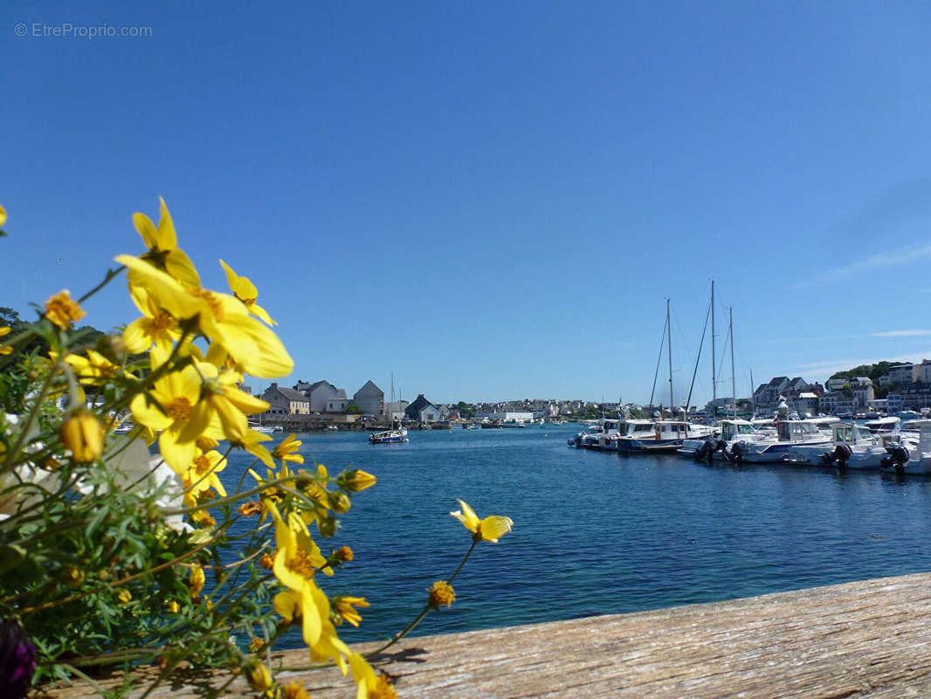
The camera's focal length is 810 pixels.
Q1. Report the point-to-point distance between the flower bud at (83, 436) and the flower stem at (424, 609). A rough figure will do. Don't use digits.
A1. Eleven centimetres

